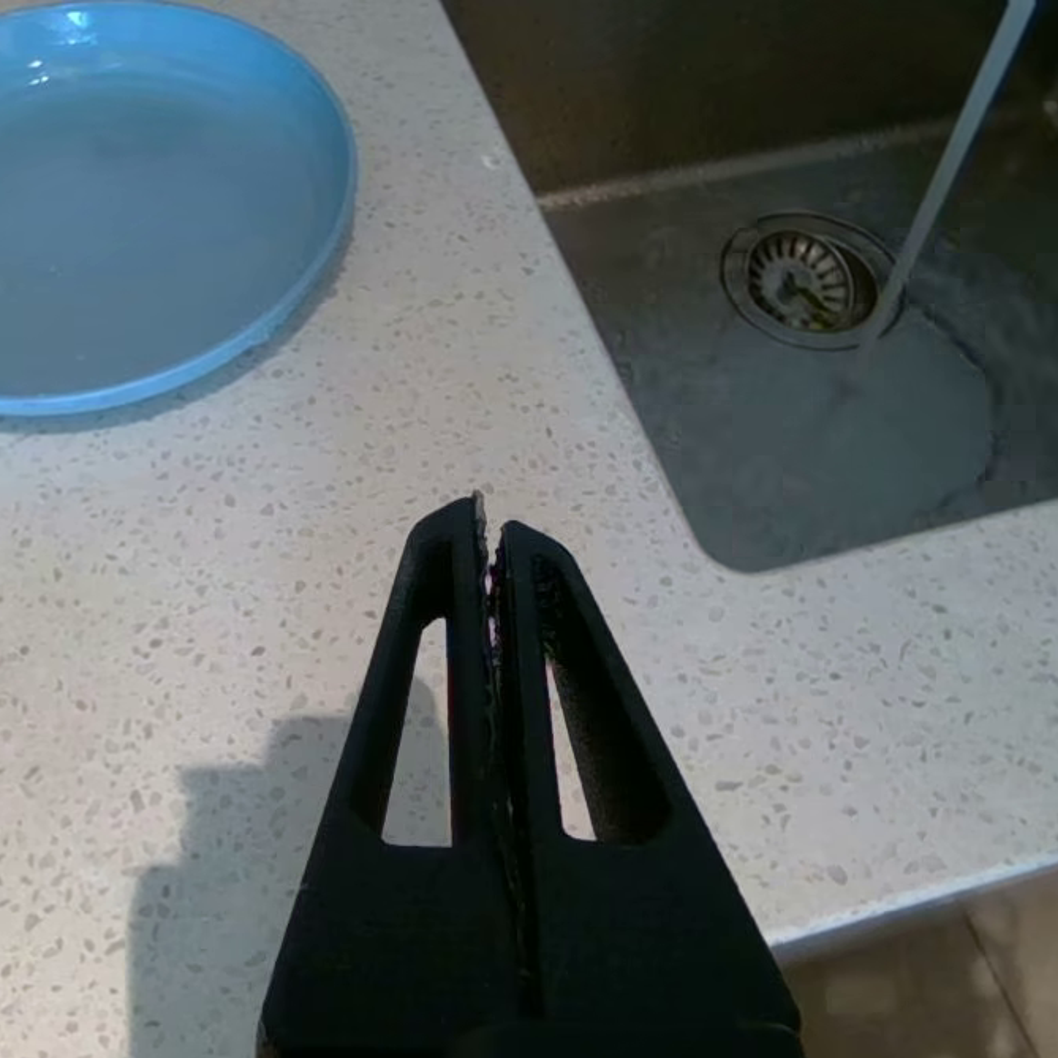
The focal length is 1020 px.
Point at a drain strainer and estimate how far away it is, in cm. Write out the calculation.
Location: (802, 263)
Edge pixels: (724, 251), (875, 304)
Apparent size = √((875 − 724)² + (304 − 251)²) = 160 px
Actual size ≈ 10.0 cm
Depth = focal length × actual size ÷ apparent size = 1020 × 10.0 ÷ 160 = 63.8 cm
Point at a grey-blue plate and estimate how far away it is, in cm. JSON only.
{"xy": [65, 219], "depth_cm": 37.6}
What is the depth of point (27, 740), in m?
0.296
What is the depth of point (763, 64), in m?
0.638
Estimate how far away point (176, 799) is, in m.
0.287
